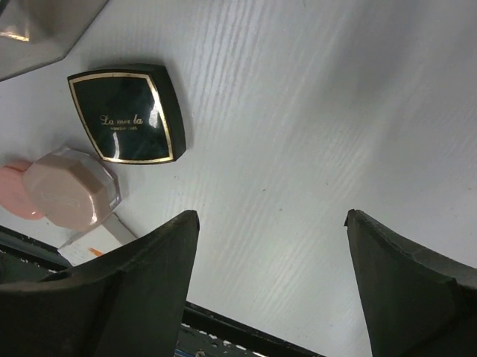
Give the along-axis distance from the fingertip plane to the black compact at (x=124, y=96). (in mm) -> About 87 mm
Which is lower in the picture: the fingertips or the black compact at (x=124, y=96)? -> The fingertips
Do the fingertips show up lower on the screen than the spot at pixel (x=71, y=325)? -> No
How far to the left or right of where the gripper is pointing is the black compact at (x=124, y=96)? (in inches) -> 3.7 in left
